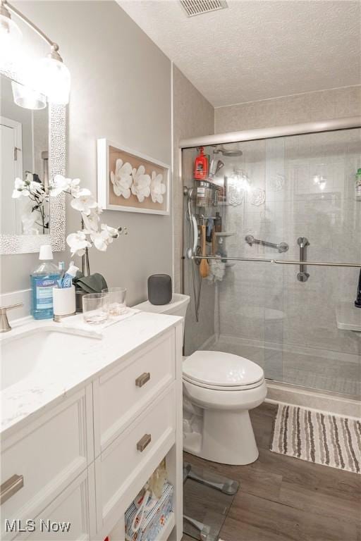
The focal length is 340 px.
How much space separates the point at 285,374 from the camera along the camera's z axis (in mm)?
2422

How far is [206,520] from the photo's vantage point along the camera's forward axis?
57.3 inches

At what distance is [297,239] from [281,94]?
1.25 meters

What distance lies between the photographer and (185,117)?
242cm

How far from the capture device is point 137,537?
1.10 meters

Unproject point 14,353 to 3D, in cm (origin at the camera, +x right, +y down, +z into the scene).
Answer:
(-49, 25, 100)

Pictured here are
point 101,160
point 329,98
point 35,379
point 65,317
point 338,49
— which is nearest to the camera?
point 35,379

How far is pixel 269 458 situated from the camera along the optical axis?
6.06 feet

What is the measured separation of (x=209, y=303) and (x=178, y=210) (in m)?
0.73

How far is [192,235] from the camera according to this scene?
2.50 meters

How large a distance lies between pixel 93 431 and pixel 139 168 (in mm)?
1387

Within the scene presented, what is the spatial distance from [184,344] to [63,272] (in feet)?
4.56

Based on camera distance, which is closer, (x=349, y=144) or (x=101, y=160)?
(x=101, y=160)

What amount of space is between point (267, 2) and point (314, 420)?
2.38m

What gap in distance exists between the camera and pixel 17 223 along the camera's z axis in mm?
1142

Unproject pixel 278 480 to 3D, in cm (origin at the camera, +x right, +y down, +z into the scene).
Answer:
(49, 104, 169)

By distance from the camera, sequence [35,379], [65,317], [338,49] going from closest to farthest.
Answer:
[35,379]
[65,317]
[338,49]

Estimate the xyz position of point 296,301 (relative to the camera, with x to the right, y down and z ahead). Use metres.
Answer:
(0.81, 0.22, 2.37)

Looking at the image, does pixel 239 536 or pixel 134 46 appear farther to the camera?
pixel 134 46

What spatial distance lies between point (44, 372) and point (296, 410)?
1906mm

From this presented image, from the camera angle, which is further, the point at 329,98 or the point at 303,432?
the point at 329,98

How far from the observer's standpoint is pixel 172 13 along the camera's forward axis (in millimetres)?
1702

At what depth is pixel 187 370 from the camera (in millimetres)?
1823
